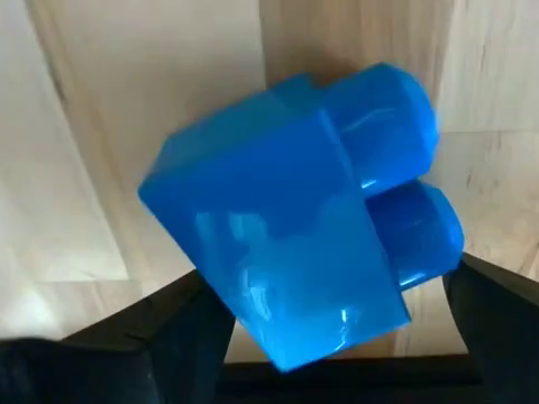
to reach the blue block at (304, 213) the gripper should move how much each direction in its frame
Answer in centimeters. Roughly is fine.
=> Left: 1 cm / up: 3 cm / back: 3 cm
